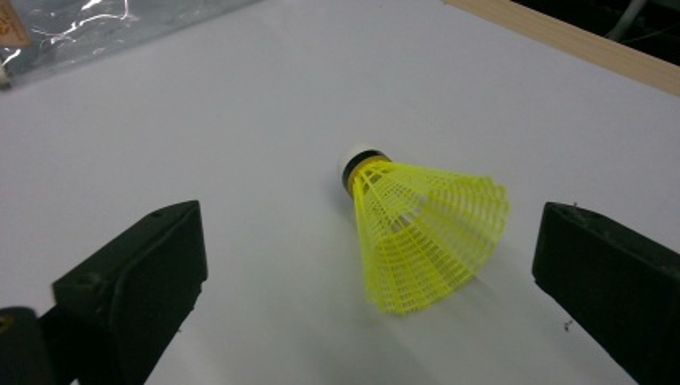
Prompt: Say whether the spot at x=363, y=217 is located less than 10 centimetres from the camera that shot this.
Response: No

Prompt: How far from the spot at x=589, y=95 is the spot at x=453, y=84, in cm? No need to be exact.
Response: About 9 centimetres

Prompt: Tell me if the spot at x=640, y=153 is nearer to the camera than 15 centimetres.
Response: No

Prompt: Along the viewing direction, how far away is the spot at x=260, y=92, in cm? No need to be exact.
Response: About 24 centimetres

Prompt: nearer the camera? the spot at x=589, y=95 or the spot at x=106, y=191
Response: The spot at x=106, y=191

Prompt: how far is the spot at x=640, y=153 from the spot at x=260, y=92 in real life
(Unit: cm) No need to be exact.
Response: About 24 centimetres

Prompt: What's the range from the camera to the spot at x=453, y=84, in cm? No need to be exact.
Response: About 25 centimetres

